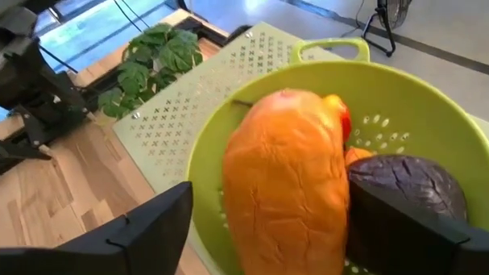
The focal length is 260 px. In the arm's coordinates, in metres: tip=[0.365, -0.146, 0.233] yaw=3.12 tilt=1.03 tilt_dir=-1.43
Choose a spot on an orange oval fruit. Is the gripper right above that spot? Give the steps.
Orange oval fruit: pixel (286, 189)
Where the gripper would land: (276, 189)
Error right in the image ≈ 0.005 m
Error up in the image ≈ -0.009 m
Image right, in the arm's axes = (cos(yaw), sin(yaw)) = (cos(3.12), sin(3.12)) = (-1.000, 0.022)
Image up, in the arm's axes = (-sin(yaw), cos(yaw)) = (-0.022, -1.000)
Move = error right * image right + error up * image up = 0.005 * (-1.000, 0.022) + (-0.009) * (-0.022, -1.000) = (-0.005, 0.009) m
New position = tip + move = (0.365, -0.146) + (-0.005, 0.009) = (0.360, -0.137) m
Length of the move = sqrt((-0.005)^2 + 0.009^2) = 0.010 m
Lined up (within 0.02 m)? 0.010 < 0.02, so yes
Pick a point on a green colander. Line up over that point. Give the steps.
Green colander: pixel (211, 147)
Where the gripper would land: (276, 189)
Error right in the image ≈ -0.044 m
Error up in the image ≈ 0.048 m
Image right, in the arm's axes = (cos(yaw), sin(yaw)) = (cos(3.12), sin(3.12)) = (-1.000, 0.022)
Image up, in the arm's axes = (-sin(yaw), cos(yaw)) = (-0.022, -1.000)
Move = error right * image right + error up * image up = -0.044 * (-1.000, 0.022) + 0.048 * (-0.022, -1.000) = (0.043, -0.049) m
New position = tip + move = (0.365, -0.146) + (0.043, -0.049) = (0.408, -0.195) m
Length of the move = sqrt(0.043^2 + (-0.049)^2) = 0.065 m
Already lined up (within 0.02 m)? 0.065 >= 0.02, so no
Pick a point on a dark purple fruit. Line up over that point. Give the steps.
Dark purple fruit: pixel (407, 189)
Where the gripper would land: (276, 189)
Error right in the image ≈ 0.052 m
Error up in the image ≈ -0.002 m
Image right, in the arm's axes = (cos(yaw), sin(yaw)) = (cos(3.12), sin(3.12)) = (-1.000, 0.022)
Image up, in the arm's axes = (-sin(yaw), cos(yaw)) = (-0.022, -1.000)
Move = error right * image right + error up * image up = 0.052 * (-1.000, 0.022) + (-0.002) * (-0.022, -1.000) = (-0.052, 0.003) m
New position = tip + move = (0.365, -0.146) + (-0.052, 0.003) = (0.313, -0.143) m
Length of the move = sqrt((-0.052)^2 + 0.003^2) = 0.052 m
Already lined up (within 0.02 m)? 0.052 >= 0.02, so no
